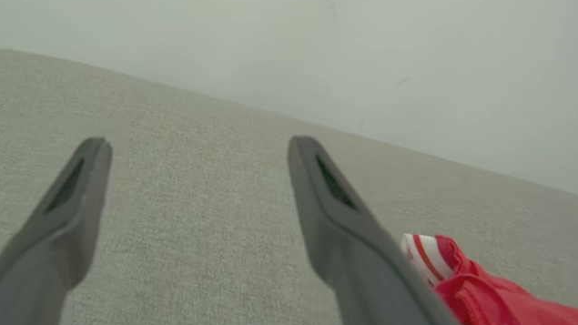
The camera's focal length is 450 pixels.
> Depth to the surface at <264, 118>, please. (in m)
0.454 m from the camera.
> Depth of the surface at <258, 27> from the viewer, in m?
It's roughly 0.680 m from the lens.
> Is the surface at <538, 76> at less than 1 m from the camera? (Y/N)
Y.
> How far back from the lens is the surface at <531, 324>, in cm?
Roughly 23.5 cm.
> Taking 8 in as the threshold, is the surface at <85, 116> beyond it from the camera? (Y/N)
Y.
